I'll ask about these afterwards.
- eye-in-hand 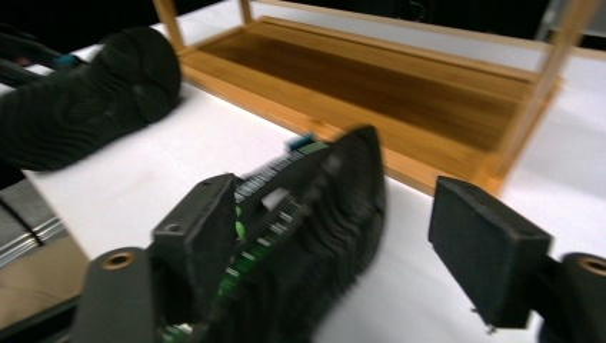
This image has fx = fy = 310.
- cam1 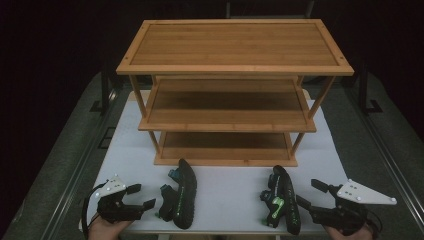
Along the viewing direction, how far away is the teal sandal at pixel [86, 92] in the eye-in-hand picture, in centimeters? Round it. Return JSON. {"estimate_cm": 29}
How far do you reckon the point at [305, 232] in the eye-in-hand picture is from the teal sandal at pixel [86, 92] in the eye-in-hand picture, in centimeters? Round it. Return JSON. {"estimate_cm": 27}
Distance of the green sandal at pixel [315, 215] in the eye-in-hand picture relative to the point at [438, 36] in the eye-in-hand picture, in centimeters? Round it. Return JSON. {"estimate_cm": 43}
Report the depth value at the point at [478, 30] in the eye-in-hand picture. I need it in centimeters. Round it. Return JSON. {"estimate_cm": 208}
